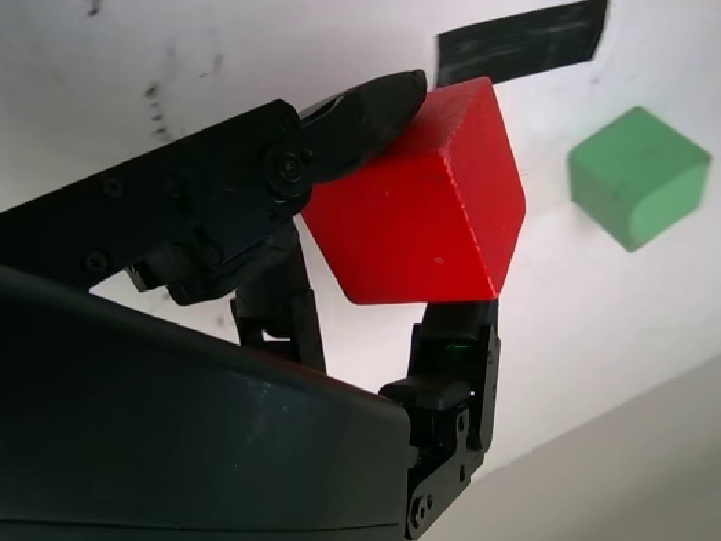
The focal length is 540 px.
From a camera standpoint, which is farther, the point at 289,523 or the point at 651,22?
the point at 651,22

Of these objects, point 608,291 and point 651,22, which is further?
point 608,291

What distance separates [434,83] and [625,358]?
0.399 metres

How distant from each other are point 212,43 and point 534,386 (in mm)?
383

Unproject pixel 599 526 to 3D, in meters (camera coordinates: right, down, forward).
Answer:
(0.256, 0.275, 0.573)

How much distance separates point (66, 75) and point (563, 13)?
7.20 inches

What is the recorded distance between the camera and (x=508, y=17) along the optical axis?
0.205m

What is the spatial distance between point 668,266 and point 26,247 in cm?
43.8

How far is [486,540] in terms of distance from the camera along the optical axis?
1.818 feet

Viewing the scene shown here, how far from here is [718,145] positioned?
33.5 centimetres

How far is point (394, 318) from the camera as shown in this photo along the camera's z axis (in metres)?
0.298

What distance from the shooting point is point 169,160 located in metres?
0.079

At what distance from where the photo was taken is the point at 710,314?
1.724 feet

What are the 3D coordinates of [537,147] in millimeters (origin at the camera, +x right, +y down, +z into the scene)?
(85, -59, 258)

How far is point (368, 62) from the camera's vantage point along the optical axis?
7.47 inches

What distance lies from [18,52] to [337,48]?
94mm

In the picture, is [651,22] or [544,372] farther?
[544,372]

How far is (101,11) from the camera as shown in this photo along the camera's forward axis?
0.149 meters

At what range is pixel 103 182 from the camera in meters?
0.073

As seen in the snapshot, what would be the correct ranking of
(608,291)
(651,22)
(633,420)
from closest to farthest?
(651,22) → (608,291) → (633,420)

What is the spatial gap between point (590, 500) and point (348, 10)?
587 millimetres

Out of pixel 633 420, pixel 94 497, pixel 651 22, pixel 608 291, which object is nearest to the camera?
pixel 94 497

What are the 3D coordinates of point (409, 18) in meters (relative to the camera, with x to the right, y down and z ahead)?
(0.017, -0.087, 0.186)
